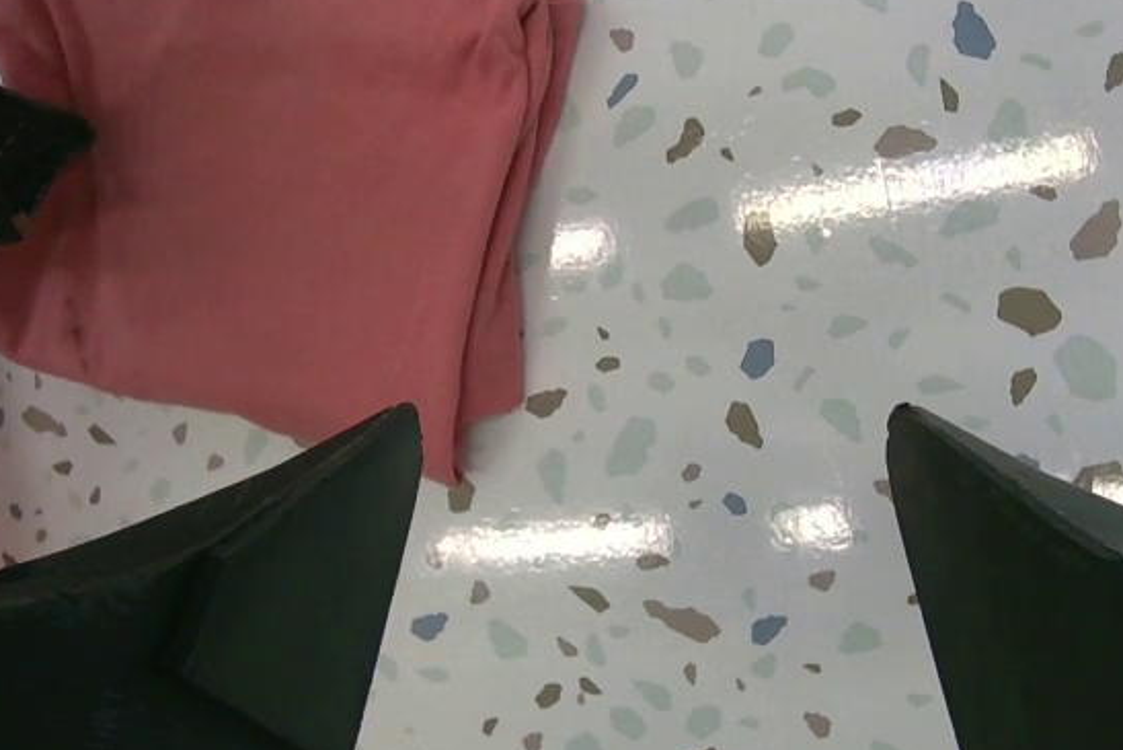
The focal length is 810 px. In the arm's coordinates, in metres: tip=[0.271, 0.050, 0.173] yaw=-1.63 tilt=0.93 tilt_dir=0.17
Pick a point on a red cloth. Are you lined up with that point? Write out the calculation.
Red cloth: pixel (276, 245)
Where the gripper would land if lowered vertically: (781, 386)
Offset right in the image ≈ -0.209 m
Offset up in the image ≈ 0.058 m
Image right, in the arm's axes = (cos(yaw), sin(yaw)) = (cos(-1.63), sin(-1.63)) = (-0.059, -0.998)
Image up, in the arm's axes = (-sin(yaw), cos(yaw)) = (0.998, -0.059)
Move = offset right × image right + offset up × image up = -0.209 × (-0.059, -0.998) + 0.058 × (0.998, -0.059) = (0.070, 0.205) m
New position = tip + move = (0.271, 0.050) + (0.070, 0.205) = (0.341, 0.255) m
Distance to move = √(0.070² + 0.205²) = 0.217 m
Lined up (within 0.02 m)? 0.217 ≥ 0.02, so no
